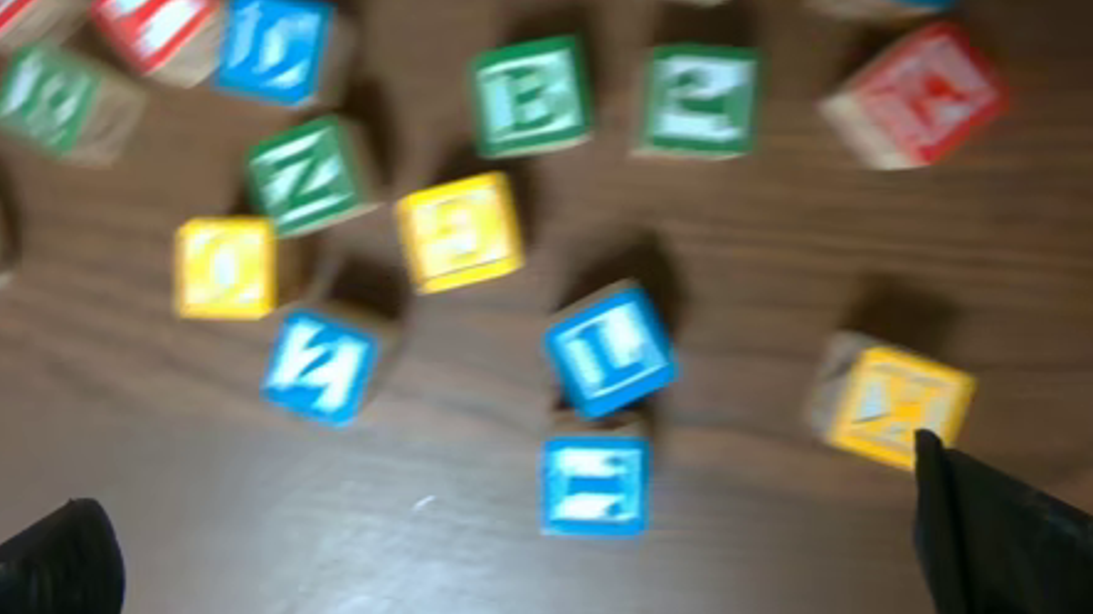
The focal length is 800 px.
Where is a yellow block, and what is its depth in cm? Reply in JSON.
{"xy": [455, 215], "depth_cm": 23.9}
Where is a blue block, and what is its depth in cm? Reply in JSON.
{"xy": [590, 464], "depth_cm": 23.9}
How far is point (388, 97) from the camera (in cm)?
27.0
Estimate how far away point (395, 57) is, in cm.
26.9
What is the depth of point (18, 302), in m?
0.292
